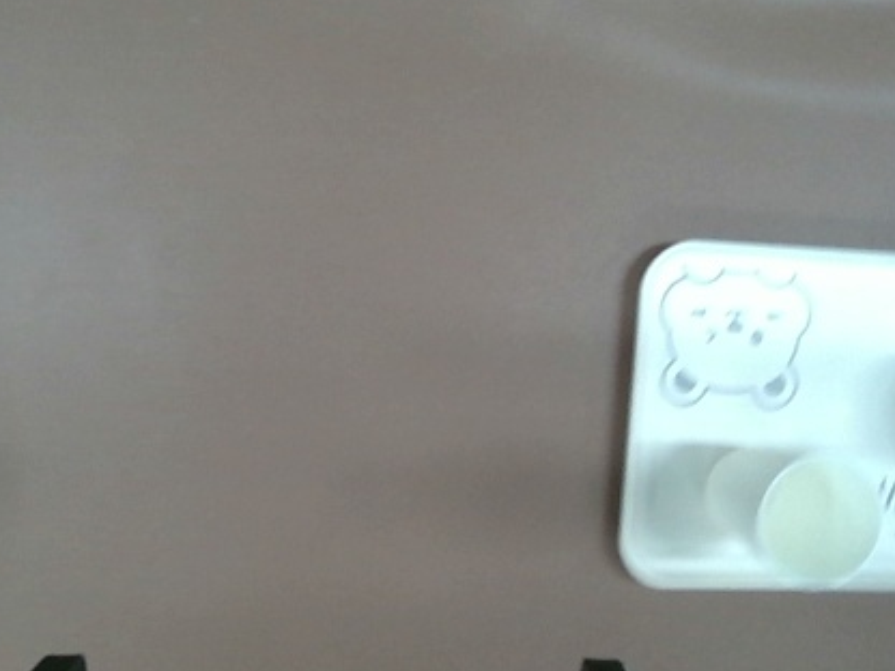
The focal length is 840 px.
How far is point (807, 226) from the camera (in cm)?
53.6
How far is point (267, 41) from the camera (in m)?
0.491
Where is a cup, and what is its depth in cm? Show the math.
Location: (805, 512)
Opposite edges: (727, 454), (869, 556)
Size in the image = sqrt((869 - 727)^2 + (556 - 454)^2) = 175 px
Physical size: about 10.0 cm
Depth = focal length * physical size / size in the image = 840 * 10.0 / 175 = 48.0 cm
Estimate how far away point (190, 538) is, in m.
0.514
